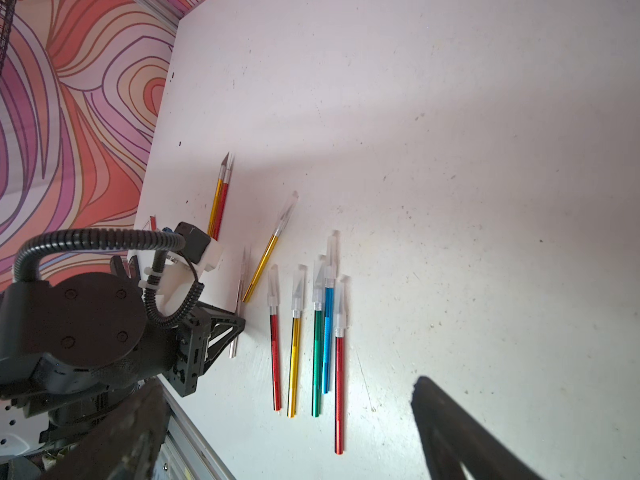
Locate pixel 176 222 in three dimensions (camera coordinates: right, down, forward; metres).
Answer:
(-0.278, -0.032, 0.488)

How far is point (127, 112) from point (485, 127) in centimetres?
74.9

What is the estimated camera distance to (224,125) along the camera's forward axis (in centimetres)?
44.4

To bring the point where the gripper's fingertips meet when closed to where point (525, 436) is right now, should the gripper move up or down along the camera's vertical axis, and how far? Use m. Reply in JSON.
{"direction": "down", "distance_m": 0.066}

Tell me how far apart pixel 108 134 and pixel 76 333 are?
64.2 cm

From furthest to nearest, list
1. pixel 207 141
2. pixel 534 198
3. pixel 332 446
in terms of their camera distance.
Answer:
pixel 207 141
pixel 332 446
pixel 534 198

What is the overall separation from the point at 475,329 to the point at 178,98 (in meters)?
0.666

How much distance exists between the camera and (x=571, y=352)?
183mm

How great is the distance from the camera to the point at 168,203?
52.1 cm

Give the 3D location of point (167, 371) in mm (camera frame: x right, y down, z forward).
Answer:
(-153, 122, 253)

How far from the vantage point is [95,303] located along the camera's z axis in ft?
0.520

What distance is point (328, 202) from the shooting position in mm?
300

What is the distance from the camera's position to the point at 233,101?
439mm

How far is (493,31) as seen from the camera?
23.5 centimetres

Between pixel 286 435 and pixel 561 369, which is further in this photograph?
pixel 286 435

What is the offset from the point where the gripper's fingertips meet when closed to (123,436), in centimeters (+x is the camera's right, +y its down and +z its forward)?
(-3.8, -0.5, -3.4)

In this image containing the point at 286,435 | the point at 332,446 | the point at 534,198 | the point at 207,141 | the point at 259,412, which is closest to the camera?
the point at 534,198

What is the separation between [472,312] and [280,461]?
0.786ft

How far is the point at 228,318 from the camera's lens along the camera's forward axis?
1.053ft

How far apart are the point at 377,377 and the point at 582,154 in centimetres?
20.9

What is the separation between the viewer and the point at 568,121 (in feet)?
0.658

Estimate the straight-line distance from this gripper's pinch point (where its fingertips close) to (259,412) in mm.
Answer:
261

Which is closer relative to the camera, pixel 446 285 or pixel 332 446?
pixel 446 285

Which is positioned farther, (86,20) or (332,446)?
(86,20)

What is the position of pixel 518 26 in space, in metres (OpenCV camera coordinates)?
(0.150, -0.153, 0.225)

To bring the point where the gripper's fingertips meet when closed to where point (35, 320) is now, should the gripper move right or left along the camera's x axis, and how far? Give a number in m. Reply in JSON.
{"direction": "left", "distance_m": 0.151}

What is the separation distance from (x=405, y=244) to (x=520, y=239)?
0.255 feet
